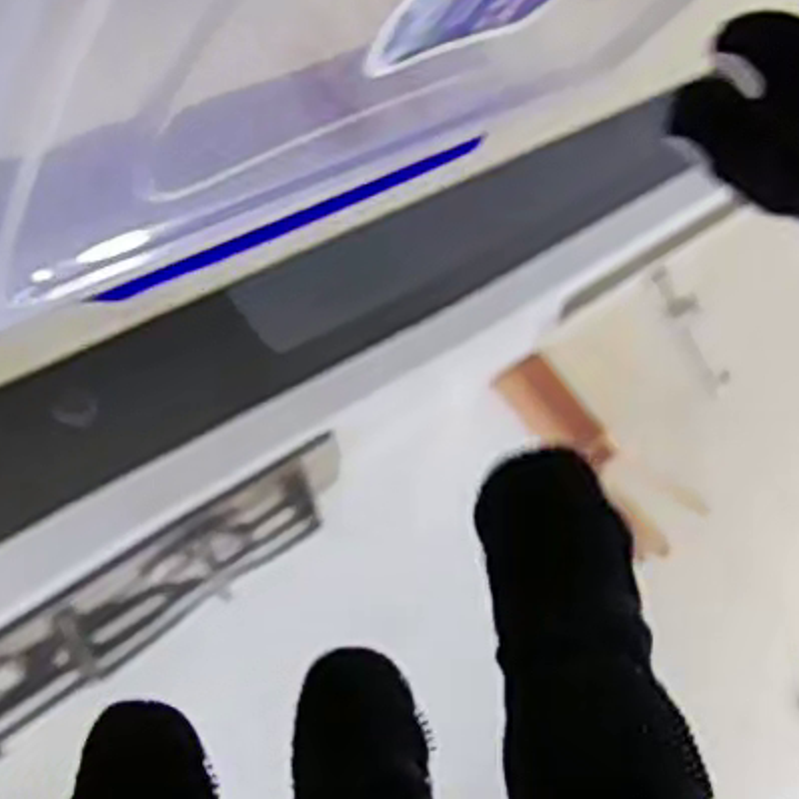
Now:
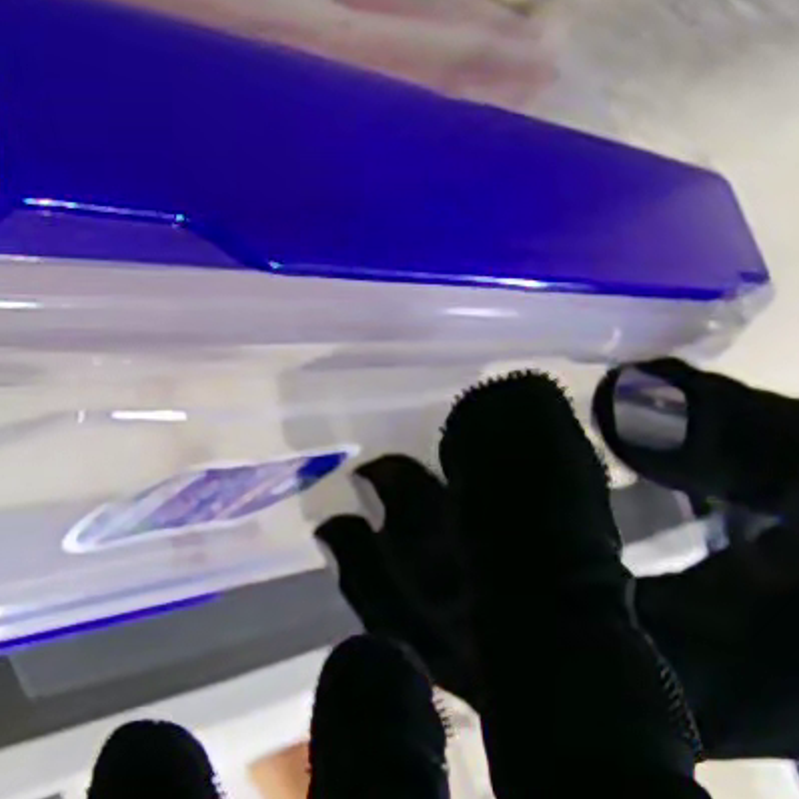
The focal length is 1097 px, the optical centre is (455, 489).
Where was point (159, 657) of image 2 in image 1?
[384, 293]
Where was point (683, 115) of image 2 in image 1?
out of view
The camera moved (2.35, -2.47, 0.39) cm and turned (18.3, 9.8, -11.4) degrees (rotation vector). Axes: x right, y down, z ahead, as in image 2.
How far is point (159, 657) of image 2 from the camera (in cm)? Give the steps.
Match in image 1: (384, 293)
Lens distortion: small
Without the rotation = (384, 293) rotated by (-18.3, -9.8, 11.4) degrees = (198, 615)
Disparity in y = 615 − 657 = -42 px
Pixels from centre = 615 − 489 = 126 px
Depth = (focal length × move down − pixels from centre × move ahead) / disparity = (1097 × (-2.47) − 126 × 0.39) / (-42) = (-2709.59 − 49.14) / (-42) = -2758.73 / (-42) = 65.7 cm
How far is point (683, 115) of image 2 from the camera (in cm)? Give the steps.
Match in image 1: out of view, so can't triangulate
Depth ≈ 29.5 cm
